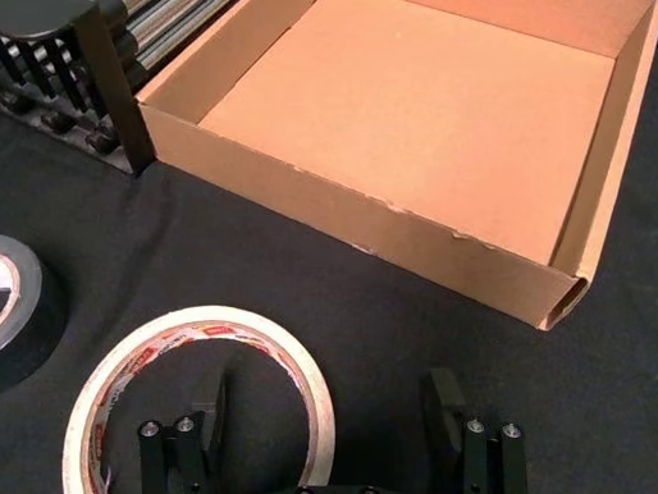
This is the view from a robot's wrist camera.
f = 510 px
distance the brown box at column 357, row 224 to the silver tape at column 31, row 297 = 12.8 centimeters
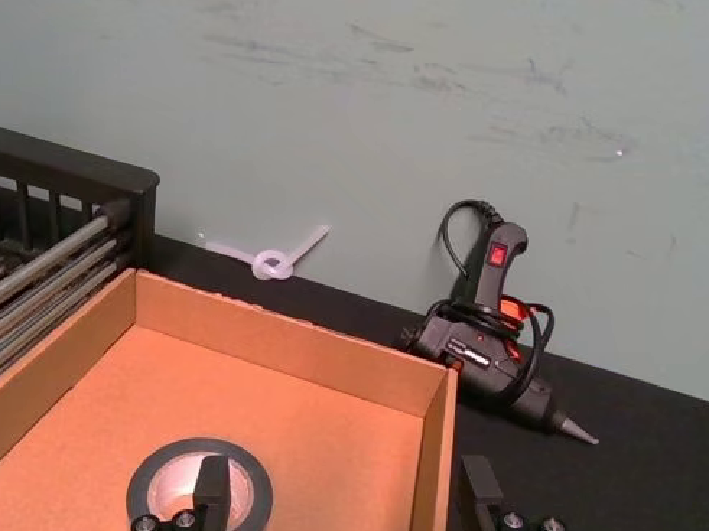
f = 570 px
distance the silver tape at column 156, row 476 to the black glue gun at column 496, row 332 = 20.3 centimeters
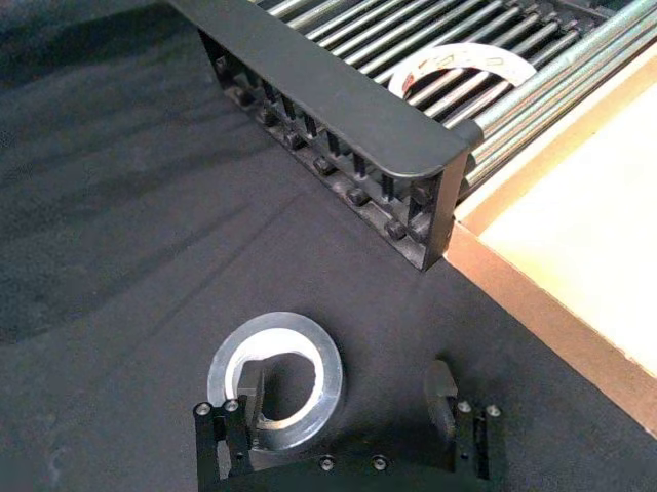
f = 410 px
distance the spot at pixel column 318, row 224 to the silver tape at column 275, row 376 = 9.0 centimeters
